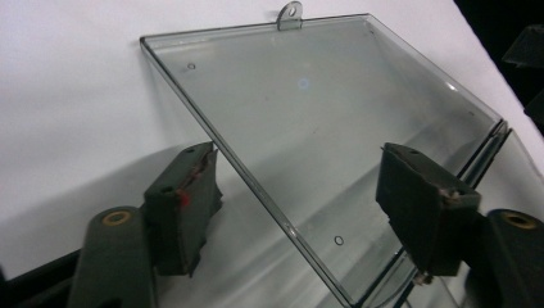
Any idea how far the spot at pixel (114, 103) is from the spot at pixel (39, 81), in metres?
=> ~0.023 m
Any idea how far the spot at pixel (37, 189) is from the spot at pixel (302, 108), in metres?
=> ~0.116 m
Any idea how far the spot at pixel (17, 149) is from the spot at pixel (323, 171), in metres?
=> ~0.121 m
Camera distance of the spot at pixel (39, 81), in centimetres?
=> 9.3 cm from the camera.
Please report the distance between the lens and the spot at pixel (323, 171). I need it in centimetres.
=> I'd estimate 14.4 cm.
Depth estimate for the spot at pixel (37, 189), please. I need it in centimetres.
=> Somewhere near 8.3 cm.
